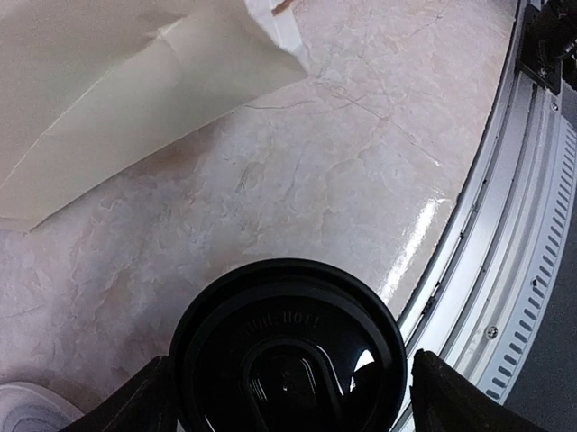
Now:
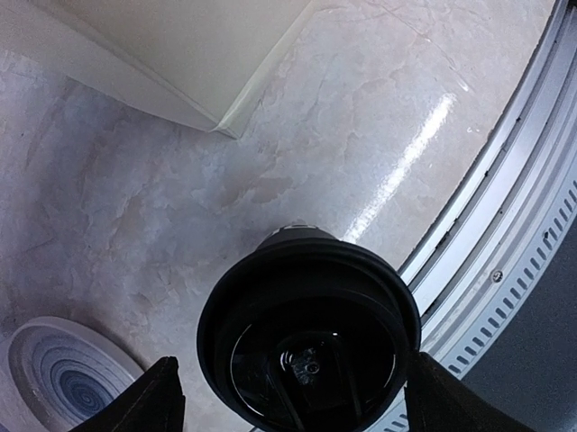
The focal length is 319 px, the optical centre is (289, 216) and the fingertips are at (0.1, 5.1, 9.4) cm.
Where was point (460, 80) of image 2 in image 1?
[422, 153]
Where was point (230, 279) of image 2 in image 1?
[206, 295]
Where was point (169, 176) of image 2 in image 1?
[157, 252]
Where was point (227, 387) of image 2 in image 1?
[195, 404]
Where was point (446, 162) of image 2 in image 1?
[420, 228]
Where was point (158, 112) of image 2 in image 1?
[151, 194]
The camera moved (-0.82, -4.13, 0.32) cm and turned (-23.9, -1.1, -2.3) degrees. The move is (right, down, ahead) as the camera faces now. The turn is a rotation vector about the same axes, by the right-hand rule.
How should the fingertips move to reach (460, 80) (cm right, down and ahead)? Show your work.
In image 1: (422, 153)
Lens distortion: too large to triangulate
Estimated depth ≈ 20.1 cm
Right of the camera ≈ 12.8 cm
Down from the camera ≈ -10.3 cm
Offset = (right, down, depth) − fingertips = (12.8, -10.3, 20.1) − (0.1, 5.1, 9.4) = (12.7, -15.4, 10.7) cm
Between the fingers? no
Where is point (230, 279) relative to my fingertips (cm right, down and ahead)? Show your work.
In image 1: (206, 295)
Lens distortion: small
Corrected for the turn = (206, 295) rotated by (23.9, 1.1, 2.3) degrees = (213, 157)
Shift in y = 157 − 279 = -122 px
Pixels from centre = 157 − 216 = -59 px
Depth = (focal length × move down − pixels from centre × move ahead) ÷ shift = (319 × (-4.13) − (-59) × 0.32) ÷ (-122) = (-1317.47 − (-18.88)) ÷ (-122) = -1298.59 ÷ (-122) = 10.6 cm
Right of the camera = (x − centre x) × depth ÷ focal length = (230 − 289) × 10.6 ÷ 319 = -2.0 cm
Down from the camera = (y − centre y) × depth ÷ focal length = (279 − 216) × 10.6 ÷ 319 = 2.1 cm
Offset = (right, down, depth) − fingertips = (-2.0, 2.1, 10.6) − (0.1, 5.1, 9.4) = (-2.1, -3.0, 1.2) cm
Between the fingers? no
